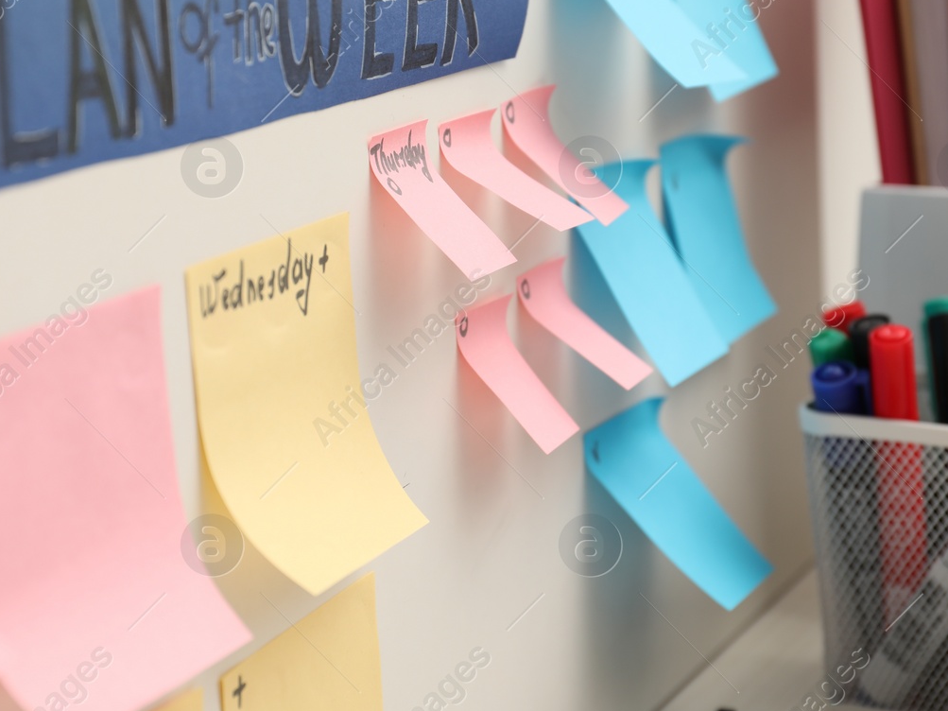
Prompt: What depth does the camera see point (242,31) at?
1. 96 centimeters
2. 44 centimeters
Response: 2.

Prompt: Would you say the red marker at pixel (897,470) is behind the yellow sticky note at pixel (293,405), depth-wise, from the camera's view?
1. Yes
2. No
Response: 1.

Prompt: What's the range from the camera to the curled pink note at pixel (84,517)?
1. 23 centimeters
2. 13 centimeters
3. 43 centimeters
4. 78 centimeters
Response: 3.

